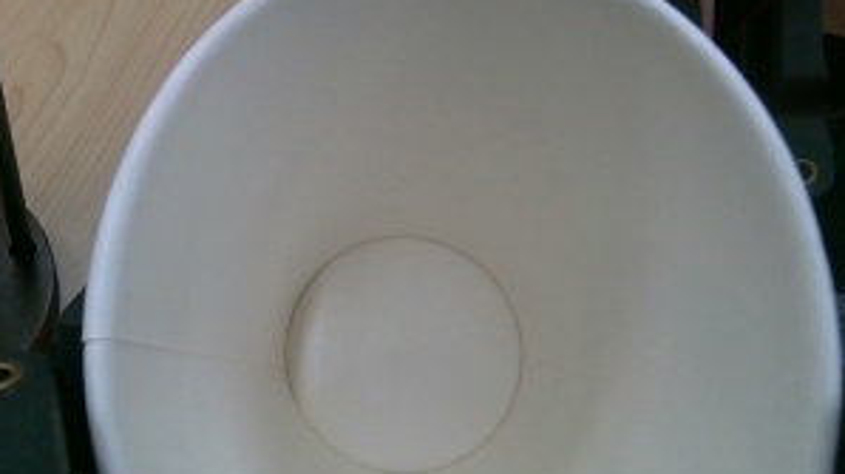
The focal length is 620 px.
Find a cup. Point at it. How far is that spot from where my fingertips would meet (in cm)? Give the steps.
Where the fingertips would meet: at (403, 252), depth ≈ 11.2 cm
Cup: at (401, 356), depth ≈ 13.0 cm
Forward = object depth - fingertip depth = 13.0 - 11.2 = 1.8 cm
Right of the fingertips ≈ 0.1 cm
Down from the fingertips ≈ 2.2 cm
Straight-line distance = √(forward² + right² + down²) = √(1.8² + 0.1² + 2.2²) = 2.8 cm
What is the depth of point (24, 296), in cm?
20.3
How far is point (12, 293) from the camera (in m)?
0.202
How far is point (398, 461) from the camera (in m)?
0.124
